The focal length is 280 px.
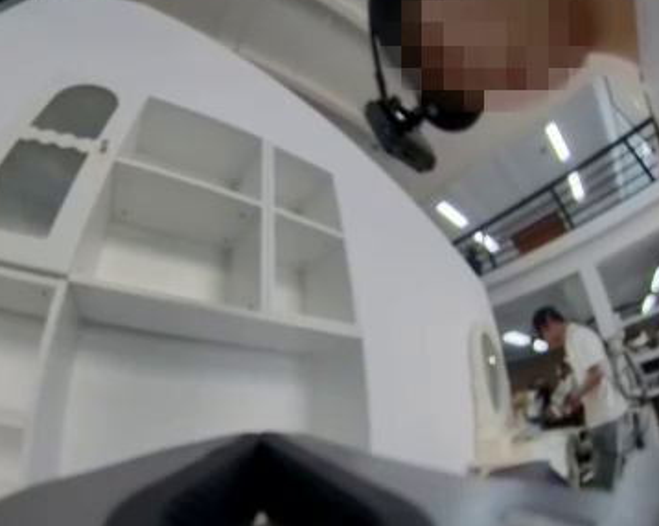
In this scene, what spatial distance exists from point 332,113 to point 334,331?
530.4cm

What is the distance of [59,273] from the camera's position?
12.63 inches

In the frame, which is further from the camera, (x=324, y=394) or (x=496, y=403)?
(x=496, y=403)

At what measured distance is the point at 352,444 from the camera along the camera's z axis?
627 mm

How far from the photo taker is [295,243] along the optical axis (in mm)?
874

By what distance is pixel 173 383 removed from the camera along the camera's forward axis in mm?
573

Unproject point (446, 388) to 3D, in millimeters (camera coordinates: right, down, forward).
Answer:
(621, 620, 1340)

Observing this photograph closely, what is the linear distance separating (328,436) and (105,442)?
57.8 cm

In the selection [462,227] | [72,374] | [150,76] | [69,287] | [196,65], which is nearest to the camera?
[69,287]

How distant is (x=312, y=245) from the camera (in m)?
0.891

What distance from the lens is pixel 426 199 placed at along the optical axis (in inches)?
241.52

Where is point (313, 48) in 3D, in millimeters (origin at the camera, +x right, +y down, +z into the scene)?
(-80, -3567, 4136)

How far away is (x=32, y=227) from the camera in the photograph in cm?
43.1

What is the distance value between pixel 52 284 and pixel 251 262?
1.461ft

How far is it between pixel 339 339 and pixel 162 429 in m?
0.506

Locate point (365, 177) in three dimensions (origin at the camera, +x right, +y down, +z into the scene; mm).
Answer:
(238, -546, 1803)

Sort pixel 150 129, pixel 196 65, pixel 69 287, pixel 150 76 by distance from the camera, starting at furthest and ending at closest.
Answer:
1. pixel 196 65
2. pixel 150 76
3. pixel 150 129
4. pixel 69 287

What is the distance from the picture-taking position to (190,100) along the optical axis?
1091 mm

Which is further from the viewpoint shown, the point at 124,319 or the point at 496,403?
the point at 496,403

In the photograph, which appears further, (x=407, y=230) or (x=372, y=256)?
(x=407, y=230)

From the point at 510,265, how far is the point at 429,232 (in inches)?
115.47

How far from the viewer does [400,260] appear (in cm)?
157.1

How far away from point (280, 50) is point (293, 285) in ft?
15.682
